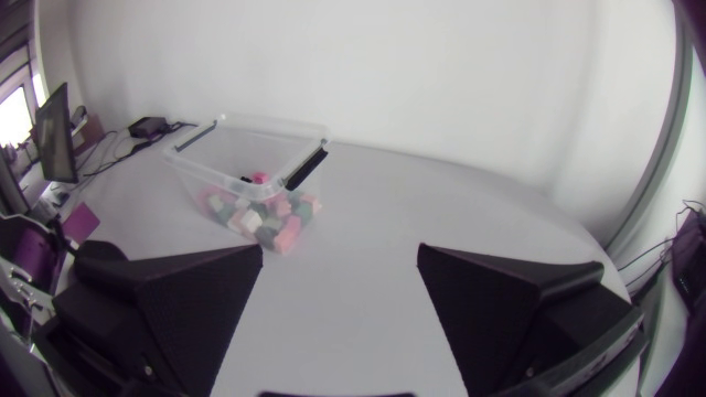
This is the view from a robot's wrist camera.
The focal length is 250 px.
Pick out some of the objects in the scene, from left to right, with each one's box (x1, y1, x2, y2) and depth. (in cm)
black power adapter: [128, 117, 169, 139], 83.2 cm
clear plastic storage box: [164, 115, 330, 254], 51.3 cm
white block: [207, 194, 224, 213], 41.2 cm
dark green block: [215, 203, 236, 225], 43.1 cm
white block: [240, 210, 263, 233], 38.1 cm
dark green block: [255, 226, 278, 250], 40.0 cm
pink block: [274, 230, 297, 254], 41.0 cm
pink block: [274, 201, 291, 218], 37.4 cm
pink block: [282, 215, 301, 235], 43.0 cm
dark green block: [293, 202, 313, 226], 45.4 cm

